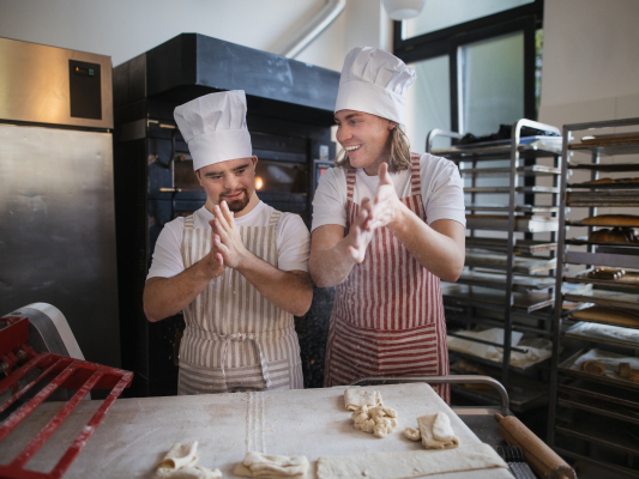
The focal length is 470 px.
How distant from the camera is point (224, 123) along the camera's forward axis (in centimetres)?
144

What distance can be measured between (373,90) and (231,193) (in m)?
0.53

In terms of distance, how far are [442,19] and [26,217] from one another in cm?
347

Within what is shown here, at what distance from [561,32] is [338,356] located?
2676mm

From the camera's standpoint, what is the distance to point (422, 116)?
13.8ft

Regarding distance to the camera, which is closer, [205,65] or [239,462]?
[239,462]

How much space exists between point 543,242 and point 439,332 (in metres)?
1.58

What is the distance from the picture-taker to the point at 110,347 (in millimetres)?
2260

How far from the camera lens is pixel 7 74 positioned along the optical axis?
1.89 meters

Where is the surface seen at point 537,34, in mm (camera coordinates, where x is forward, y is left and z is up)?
(3333, -1541, 1453)

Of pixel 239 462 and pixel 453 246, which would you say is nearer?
pixel 239 462

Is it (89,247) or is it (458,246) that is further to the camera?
(89,247)

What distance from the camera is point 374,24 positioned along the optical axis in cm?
402

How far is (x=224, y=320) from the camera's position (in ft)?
4.74

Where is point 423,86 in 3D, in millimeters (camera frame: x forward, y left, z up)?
(4179, -927, 1361)

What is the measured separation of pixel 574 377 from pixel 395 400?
1.70m

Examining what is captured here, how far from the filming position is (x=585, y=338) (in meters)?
2.33

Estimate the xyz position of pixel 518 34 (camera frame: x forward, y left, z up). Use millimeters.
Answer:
(3476, -1467, 1517)

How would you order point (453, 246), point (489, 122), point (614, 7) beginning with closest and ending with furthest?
point (453, 246)
point (614, 7)
point (489, 122)

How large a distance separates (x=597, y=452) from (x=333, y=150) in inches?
88.6

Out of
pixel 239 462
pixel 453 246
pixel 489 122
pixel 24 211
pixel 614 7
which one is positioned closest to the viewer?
pixel 239 462

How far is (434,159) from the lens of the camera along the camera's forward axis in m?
1.51

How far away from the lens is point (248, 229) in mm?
1484
